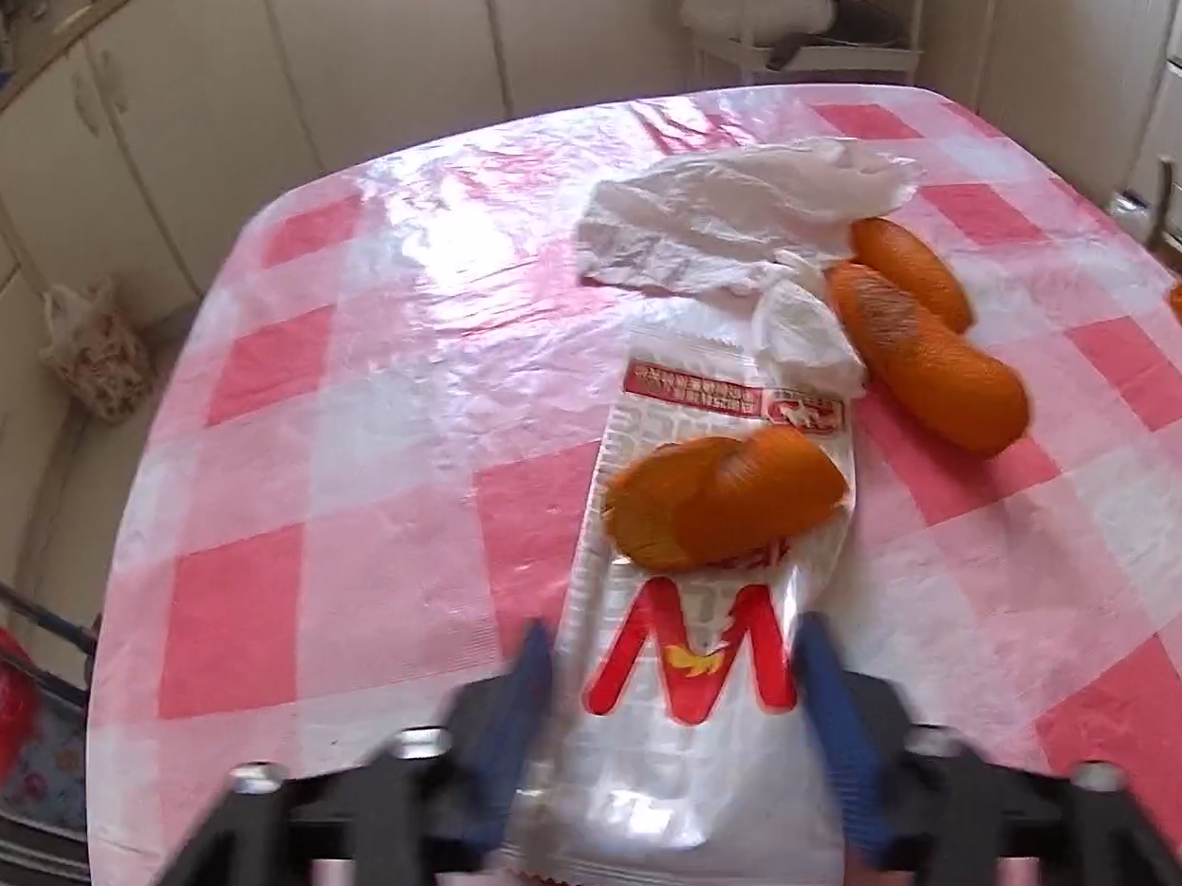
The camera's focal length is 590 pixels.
1. How far should the jaws open to grab the smaller peel at column 724, row 499 in cm? No need to be exact.
3 centimeters.
2. Length of the smaller peel at column 724, row 499 in cm? No need to be exact.
6 centimeters.
3. Of the crumpled white tissue at column 733, row 219 and the pink-and-white checked plastic cloth at column 373, row 399, which lies nearer to the camera?
The pink-and-white checked plastic cloth.
4. Checking: how far is the pink-and-white checked plastic cloth at column 373, row 399 from the crumpled white tissue at column 733, row 219 in cm? No need to be exact.
15 centimeters.
